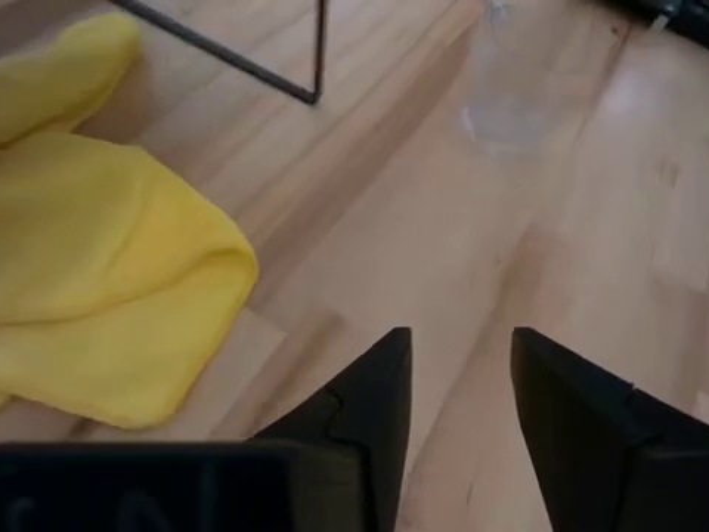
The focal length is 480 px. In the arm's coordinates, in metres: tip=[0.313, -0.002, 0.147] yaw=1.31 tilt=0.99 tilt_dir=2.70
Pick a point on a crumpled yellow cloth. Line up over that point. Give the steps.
Crumpled yellow cloth: at (73, 282)
Going straight down, the gripper lands at: (365, 488)
Error right in the image ≈ -0.151 m
Error up in the image ≈ 0.081 m
Image right, in the arm's axes = (cos(yaw), sin(yaw)) = (cos(1.31), sin(1.31)) = (0.258, 0.966)
Image up, in the arm's axes = (-sin(yaw), cos(yaw)) = (-0.966, 0.258)
Move = error right × image right + error up × image up = -0.151 × (0.258, 0.966) + 0.081 × (-0.966, 0.258) = (-0.117, -0.125) m
New position = tip + move = (0.313, -0.002) + (-0.117, -0.125) = (0.196, -0.127) m
Length of the move = √((-0.117)² + (-0.125)²) = 0.171 m
Lined up before moving (within 0.02 m)? 0.171 ≥ 0.02, so no
